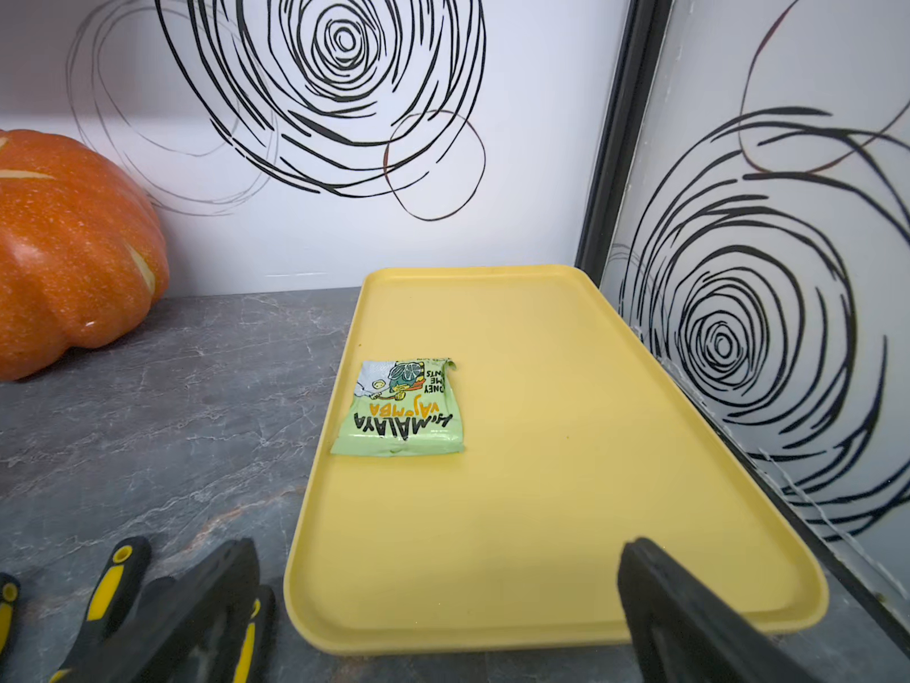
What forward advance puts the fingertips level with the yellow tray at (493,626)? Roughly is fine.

Approx. 4 centimetres

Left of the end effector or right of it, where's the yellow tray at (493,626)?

Right

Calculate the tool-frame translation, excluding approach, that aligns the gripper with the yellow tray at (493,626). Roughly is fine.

3 centimetres right, 11 centimetres down

